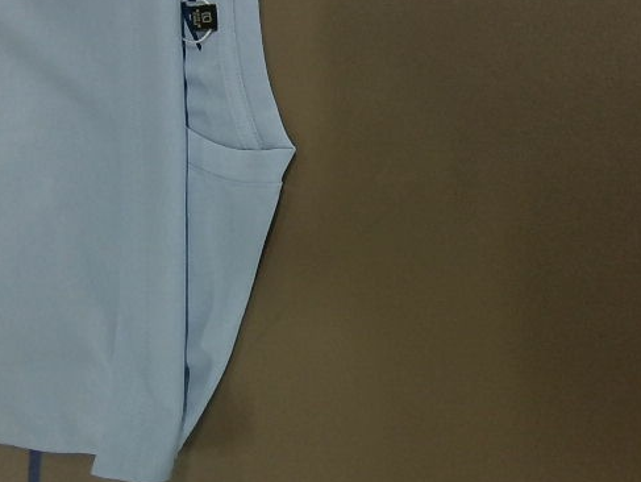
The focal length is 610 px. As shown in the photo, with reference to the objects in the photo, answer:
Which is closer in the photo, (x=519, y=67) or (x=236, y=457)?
(x=519, y=67)

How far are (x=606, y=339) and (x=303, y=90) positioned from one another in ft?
0.589

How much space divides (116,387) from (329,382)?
12.5cm

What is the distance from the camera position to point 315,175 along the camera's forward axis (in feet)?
1.002

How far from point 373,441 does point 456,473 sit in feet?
0.127

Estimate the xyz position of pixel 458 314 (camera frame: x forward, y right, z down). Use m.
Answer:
(0.278, 0.062, 0.033)

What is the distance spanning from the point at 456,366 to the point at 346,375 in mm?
52

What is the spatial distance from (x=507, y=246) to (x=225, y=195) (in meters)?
0.145

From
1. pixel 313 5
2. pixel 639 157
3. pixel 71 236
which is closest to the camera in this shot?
pixel 639 157

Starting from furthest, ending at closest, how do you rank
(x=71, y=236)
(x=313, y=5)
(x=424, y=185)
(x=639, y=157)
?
(x=71, y=236) → (x=313, y=5) → (x=424, y=185) → (x=639, y=157)

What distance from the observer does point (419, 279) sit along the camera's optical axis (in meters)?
0.285

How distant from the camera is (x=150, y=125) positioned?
1.120 ft

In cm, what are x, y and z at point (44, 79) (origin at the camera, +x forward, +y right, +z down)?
(37.5, -17.6, -10.3)

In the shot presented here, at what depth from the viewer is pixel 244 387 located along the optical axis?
31.7 centimetres

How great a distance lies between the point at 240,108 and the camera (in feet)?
1.053

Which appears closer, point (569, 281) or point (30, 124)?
point (569, 281)

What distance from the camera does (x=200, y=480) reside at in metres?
0.325

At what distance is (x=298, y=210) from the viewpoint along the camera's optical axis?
1.012 ft

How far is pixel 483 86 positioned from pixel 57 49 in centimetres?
26.3

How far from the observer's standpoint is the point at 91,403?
35.1 cm

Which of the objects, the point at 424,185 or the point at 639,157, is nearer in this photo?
the point at 639,157

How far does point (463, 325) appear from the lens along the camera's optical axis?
277 mm

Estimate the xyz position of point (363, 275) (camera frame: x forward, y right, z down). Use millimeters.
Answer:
(295, 21, 17)
